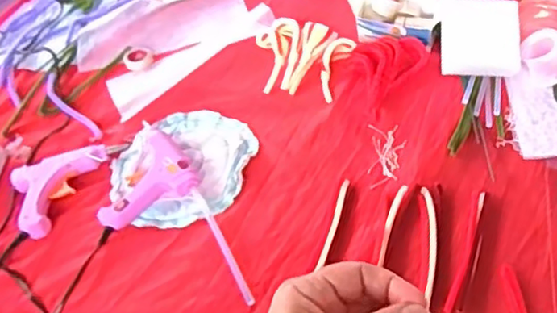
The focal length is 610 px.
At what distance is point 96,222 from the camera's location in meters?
0.71

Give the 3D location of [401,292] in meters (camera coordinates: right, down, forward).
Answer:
(0.073, 0.079, 0.355)

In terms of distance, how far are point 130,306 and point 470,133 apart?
1.351ft

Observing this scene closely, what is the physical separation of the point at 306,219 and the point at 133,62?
36.0 cm

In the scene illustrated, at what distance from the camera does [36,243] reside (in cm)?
72.0

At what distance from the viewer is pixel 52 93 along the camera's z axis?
0.88m

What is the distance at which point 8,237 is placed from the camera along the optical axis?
72.4cm

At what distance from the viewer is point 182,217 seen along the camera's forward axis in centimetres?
71.5

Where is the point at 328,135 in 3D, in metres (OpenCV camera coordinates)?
(0.065, -0.026, 0.758)

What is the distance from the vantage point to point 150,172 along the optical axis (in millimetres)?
737

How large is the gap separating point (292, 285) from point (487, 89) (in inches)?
19.08

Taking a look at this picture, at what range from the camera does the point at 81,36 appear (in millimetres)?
931

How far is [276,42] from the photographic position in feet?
2.75

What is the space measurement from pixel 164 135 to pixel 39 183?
14.1 cm

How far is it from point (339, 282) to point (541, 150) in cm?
41.6

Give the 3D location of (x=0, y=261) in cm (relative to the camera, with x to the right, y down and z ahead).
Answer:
(-27.5, 10.6, 70.9)

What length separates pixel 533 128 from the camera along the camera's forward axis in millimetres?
693

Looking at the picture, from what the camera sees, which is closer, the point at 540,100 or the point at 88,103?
the point at 540,100
